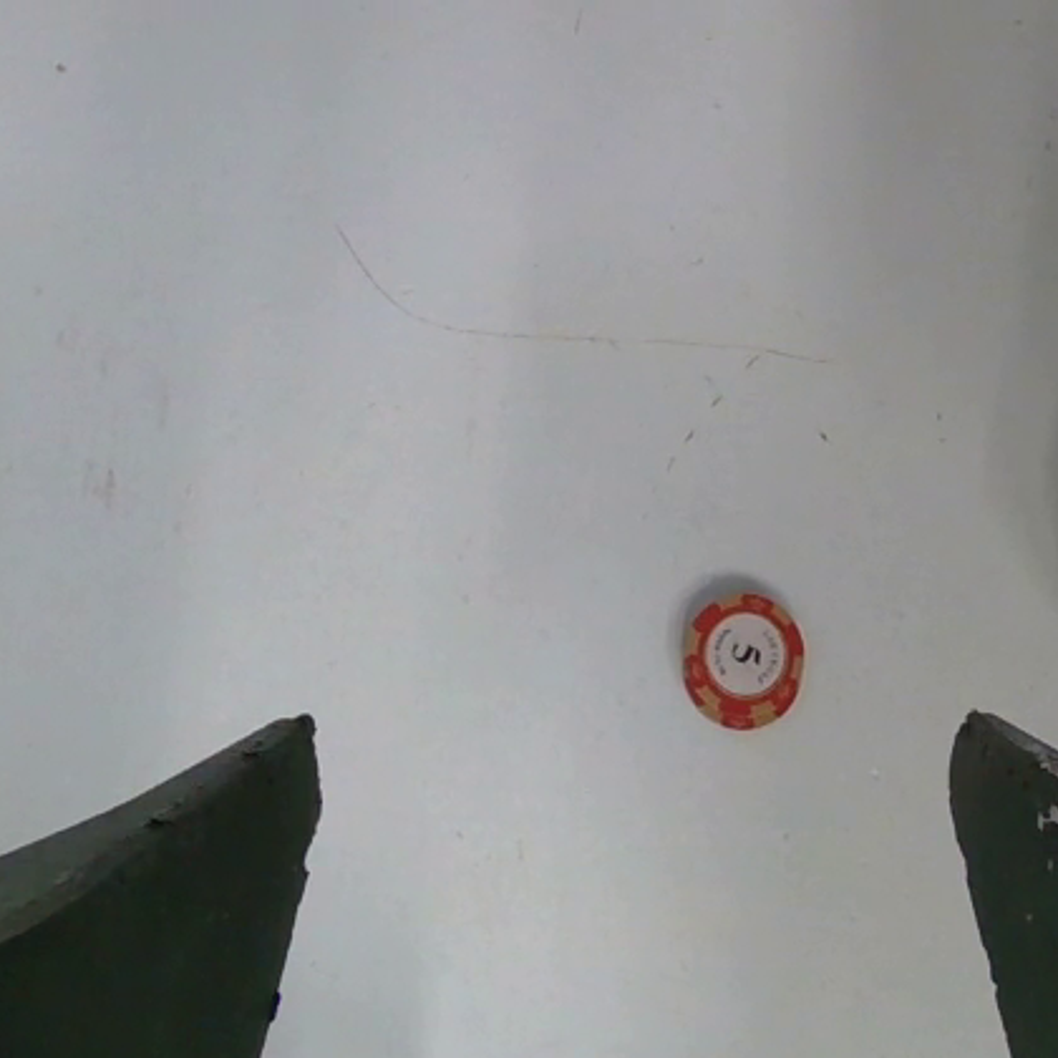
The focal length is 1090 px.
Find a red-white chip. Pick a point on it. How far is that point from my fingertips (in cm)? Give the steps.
Where the fingertips would meet: pixel (630, 745), depth ≈ 14.9 cm
Red-white chip: pixel (741, 661), depth ≈ 35.2 cm
Ahead = object depth - fingertip depth = 35.2 - 14.9 = 20.3 cm
Right of the fingertips ≈ 3.4 cm
Down from the fingertips ≈ -0.1 cm
Straight-line distance = √(ahead² + right² + down²) = √(20.3² + 3.4² + (-0.1)²) = 20.6 cm
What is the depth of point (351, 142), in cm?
34.0
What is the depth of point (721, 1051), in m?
0.347
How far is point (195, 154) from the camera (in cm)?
33.0
